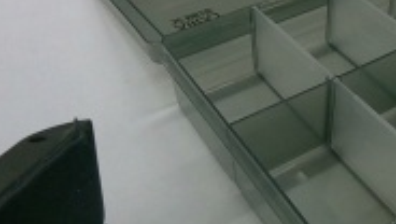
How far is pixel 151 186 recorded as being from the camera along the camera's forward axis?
21.1cm

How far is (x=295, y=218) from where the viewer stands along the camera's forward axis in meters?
0.144

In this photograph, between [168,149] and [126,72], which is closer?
[168,149]

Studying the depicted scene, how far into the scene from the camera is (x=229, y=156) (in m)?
0.195

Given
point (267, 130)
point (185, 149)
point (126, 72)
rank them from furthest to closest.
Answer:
point (126, 72) → point (185, 149) → point (267, 130)

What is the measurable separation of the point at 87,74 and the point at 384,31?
0.161 meters

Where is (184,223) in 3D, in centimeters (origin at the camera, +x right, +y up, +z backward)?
(-0.5, -4.5, -19.6)

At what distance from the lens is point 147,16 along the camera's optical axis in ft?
0.984

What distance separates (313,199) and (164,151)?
73 millimetres

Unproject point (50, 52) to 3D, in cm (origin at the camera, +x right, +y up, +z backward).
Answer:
(-8.3, 3.5, -29.0)

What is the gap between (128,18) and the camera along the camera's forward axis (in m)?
0.294

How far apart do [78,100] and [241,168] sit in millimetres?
119

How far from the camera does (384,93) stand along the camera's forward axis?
208 millimetres

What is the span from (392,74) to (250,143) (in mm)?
74

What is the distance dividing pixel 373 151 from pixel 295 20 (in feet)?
0.313

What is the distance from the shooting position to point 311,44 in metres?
0.261

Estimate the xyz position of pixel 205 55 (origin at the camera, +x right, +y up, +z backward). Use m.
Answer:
(0.005, 0.028, -0.234)

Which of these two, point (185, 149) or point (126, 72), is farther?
point (126, 72)

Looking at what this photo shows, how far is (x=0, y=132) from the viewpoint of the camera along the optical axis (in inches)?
9.73

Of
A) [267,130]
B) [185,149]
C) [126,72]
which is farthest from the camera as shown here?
[126,72]

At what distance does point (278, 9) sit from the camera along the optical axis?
0.776 ft

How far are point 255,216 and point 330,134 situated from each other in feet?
0.160
